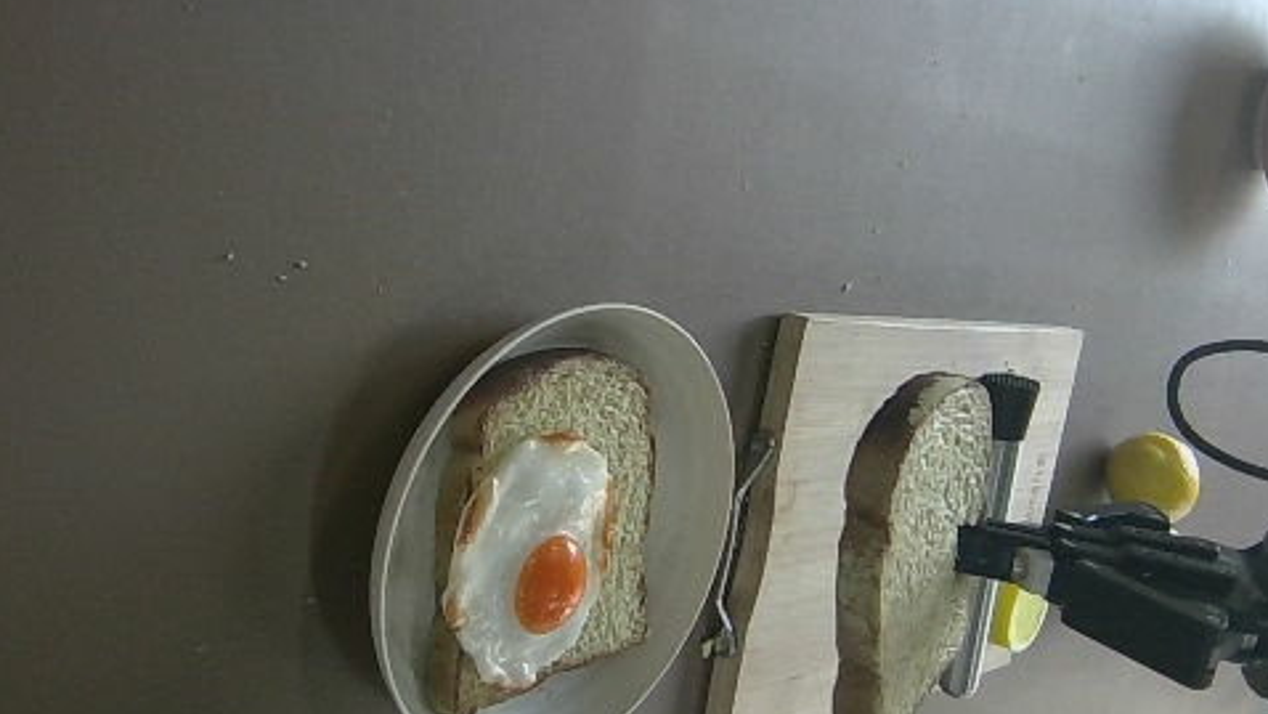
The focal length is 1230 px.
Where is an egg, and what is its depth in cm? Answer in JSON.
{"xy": [534, 532], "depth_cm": 47.7}
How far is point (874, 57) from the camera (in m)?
0.619
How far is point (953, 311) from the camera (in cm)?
73.3
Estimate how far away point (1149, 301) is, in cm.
93.6
